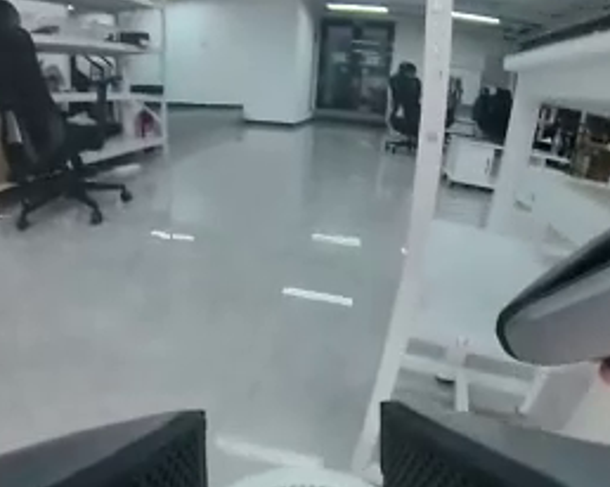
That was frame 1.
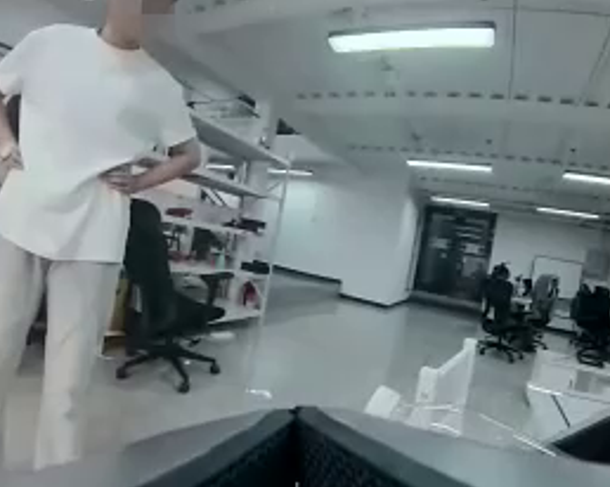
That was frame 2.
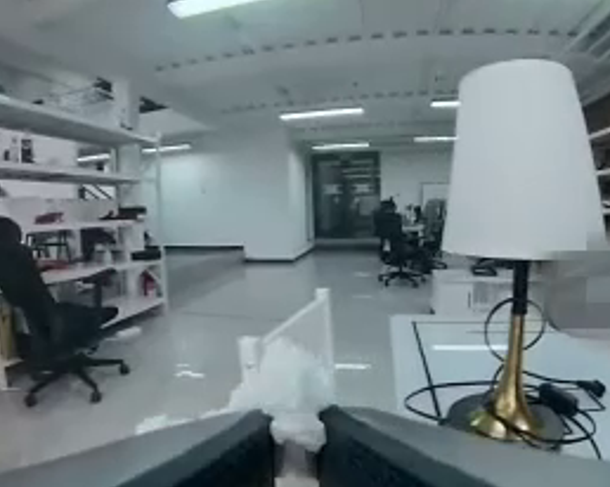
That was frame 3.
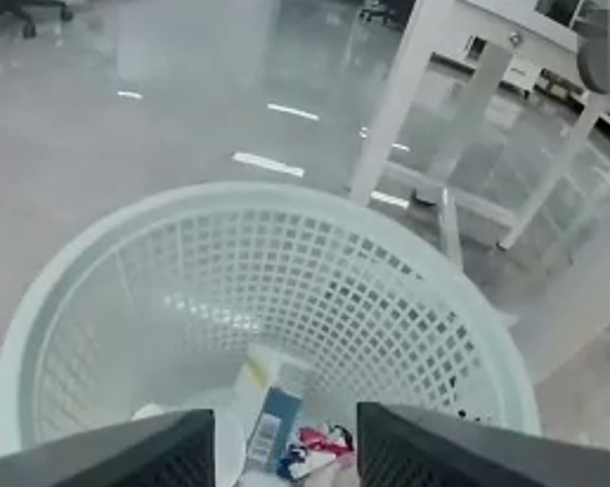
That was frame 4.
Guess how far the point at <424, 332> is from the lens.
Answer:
0.27 meters
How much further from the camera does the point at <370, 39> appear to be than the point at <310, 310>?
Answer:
2.36 meters
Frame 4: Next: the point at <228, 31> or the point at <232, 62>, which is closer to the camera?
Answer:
the point at <232, 62>
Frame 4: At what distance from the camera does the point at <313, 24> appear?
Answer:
2.58 meters
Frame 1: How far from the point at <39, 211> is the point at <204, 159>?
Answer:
1.74 meters
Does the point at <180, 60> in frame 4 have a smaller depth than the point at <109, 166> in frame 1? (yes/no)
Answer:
yes
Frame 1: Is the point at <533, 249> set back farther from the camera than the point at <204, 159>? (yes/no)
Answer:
no
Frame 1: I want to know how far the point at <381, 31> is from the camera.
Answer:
5.11 meters
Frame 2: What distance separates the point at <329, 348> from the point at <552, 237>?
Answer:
4.40 meters
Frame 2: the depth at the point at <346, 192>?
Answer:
5.95 meters
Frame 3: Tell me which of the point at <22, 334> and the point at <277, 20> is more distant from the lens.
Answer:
the point at <277, 20>
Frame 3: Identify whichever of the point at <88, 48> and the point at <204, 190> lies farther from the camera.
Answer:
the point at <204, 190>
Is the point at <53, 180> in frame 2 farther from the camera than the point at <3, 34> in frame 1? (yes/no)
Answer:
no
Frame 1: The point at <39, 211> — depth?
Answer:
1.76 meters
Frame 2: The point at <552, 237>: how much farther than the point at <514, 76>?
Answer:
2.40 meters
